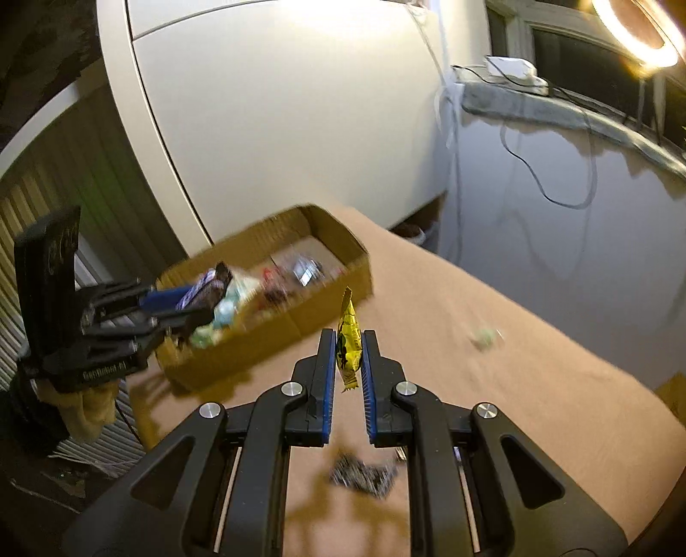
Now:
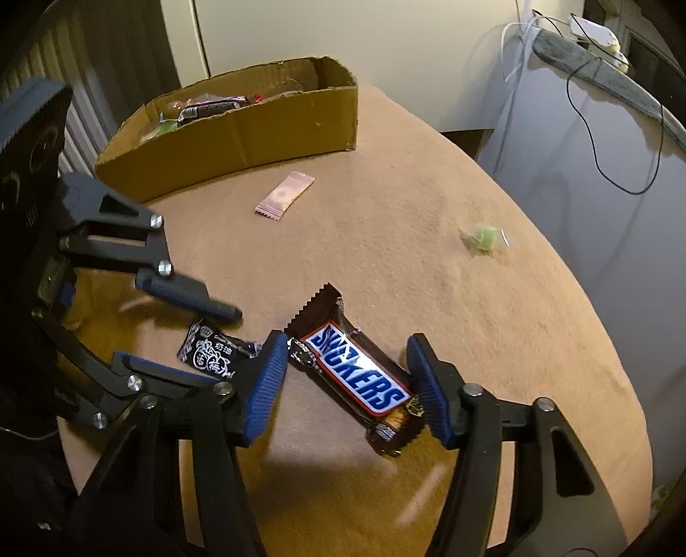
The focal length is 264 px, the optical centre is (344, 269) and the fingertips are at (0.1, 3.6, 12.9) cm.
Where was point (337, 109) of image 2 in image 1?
[359, 277]
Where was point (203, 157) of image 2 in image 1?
[268, 343]
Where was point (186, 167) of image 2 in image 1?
[255, 353]
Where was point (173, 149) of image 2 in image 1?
[242, 344]
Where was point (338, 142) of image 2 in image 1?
[361, 296]
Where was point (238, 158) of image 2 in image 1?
[295, 335]
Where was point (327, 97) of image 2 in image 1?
[352, 273]
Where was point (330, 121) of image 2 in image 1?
[355, 287]
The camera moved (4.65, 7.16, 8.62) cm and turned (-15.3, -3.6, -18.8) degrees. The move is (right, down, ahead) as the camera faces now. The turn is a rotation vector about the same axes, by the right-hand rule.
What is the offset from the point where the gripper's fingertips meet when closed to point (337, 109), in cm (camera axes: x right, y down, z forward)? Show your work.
Match in image 1: (359, 277)
Lens distortion: too large to triangulate
Depth: about 18.5 cm
Right of the camera: about -0.6 cm
Down from the camera: about -12.9 cm
From the fingertips = (right, down, depth) - fingertips = (-0.6, -12.9, 18.5) - (0.1, 3.6, 12.9) = (-0.7, -16.5, 5.6) cm
Between the fingers? no
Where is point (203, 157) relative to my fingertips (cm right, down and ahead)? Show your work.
Match in image 1: (268, 343)
Lens distortion: too large to triangulate
Depth: about 18.5 cm
Right of the camera: about -11.9 cm
Down from the camera: about -9.5 cm
From the fingertips = (right, down, depth) - fingertips = (-11.9, -9.5, 18.5) - (0.1, 3.6, 12.9) = (-12.0, -13.1, 5.6) cm
Between the fingers? no
